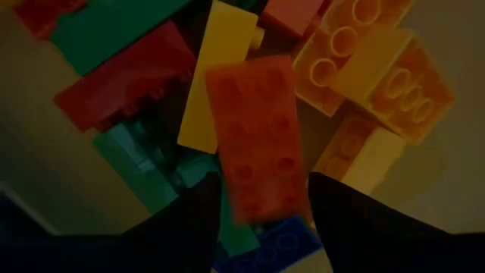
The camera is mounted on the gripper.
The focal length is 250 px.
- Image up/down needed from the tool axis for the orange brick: up
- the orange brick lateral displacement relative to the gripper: 0.2 inches to the left
